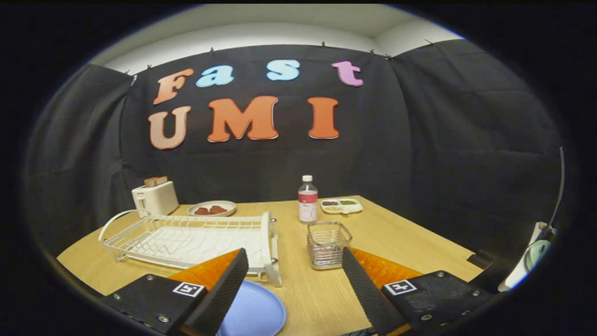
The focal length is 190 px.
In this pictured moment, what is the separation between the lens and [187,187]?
80.9 centimetres

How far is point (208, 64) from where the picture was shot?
0.774 meters

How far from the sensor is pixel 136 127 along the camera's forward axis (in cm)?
72.9

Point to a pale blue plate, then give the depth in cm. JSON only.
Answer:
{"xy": [253, 316], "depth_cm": 18.1}

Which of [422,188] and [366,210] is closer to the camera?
[366,210]

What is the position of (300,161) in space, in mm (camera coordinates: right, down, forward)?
(8, -36, 875)

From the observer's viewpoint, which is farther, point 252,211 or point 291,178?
point 291,178

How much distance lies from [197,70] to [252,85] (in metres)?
0.343

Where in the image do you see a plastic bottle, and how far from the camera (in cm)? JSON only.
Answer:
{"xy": [308, 199], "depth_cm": 55.1}

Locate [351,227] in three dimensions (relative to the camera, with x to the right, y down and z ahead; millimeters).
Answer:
(164, 204, 531)

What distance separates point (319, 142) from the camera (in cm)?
88.0

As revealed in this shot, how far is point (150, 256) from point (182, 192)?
24.23 inches

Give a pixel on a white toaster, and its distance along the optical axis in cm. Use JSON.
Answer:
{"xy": [155, 197], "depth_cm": 52.5}

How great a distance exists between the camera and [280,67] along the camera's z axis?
2.708 ft

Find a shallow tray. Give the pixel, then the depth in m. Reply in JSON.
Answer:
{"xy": [341, 205], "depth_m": 0.717}

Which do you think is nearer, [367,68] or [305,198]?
[305,198]

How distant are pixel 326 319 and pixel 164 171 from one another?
38.27 inches

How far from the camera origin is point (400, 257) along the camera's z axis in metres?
0.329

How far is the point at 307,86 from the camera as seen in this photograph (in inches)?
33.44

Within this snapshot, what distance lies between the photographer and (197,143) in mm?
800

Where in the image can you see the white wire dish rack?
(187, 239)

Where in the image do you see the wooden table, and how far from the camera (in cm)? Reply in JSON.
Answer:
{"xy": [319, 300], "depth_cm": 23.2}

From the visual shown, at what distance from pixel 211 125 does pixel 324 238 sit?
0.754 meters
